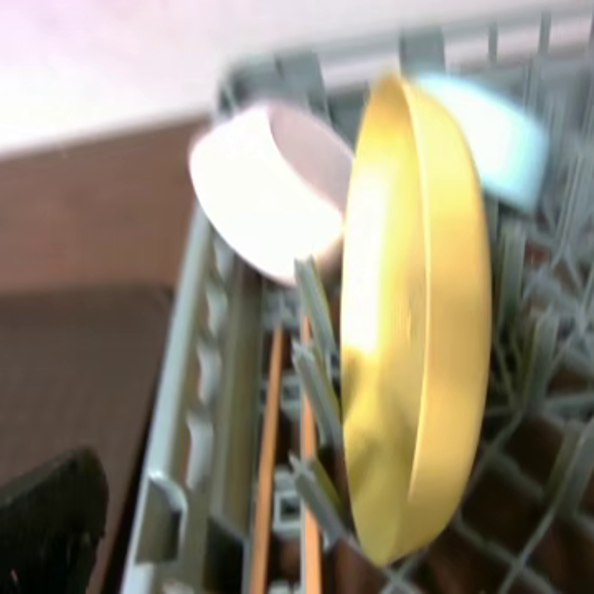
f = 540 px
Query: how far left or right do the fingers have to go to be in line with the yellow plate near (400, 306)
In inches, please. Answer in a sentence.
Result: The sideways correction needed to align the end effector with the yellow plate near (400, 306) is 0.7 in to the right.
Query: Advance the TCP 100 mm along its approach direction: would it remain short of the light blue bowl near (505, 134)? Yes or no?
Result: yes
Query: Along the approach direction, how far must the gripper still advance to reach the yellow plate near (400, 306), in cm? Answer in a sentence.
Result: Along the gripper's pointing direction, the yellow plate near (400, 306) lies ahead of the fingertips by 16.8 cm.
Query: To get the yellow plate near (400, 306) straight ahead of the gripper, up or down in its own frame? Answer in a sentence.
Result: For pointing at the yellow plate near (400, 306), the required vertical shift in the gripper frame is down.
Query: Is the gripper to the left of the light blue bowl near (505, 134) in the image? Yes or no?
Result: yes
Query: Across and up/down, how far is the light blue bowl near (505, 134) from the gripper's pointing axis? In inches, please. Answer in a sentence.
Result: To center the light blue bowl near (505, 134) on the tool axis, the gripper moves 3.1 in to the right and 1.1 in up.
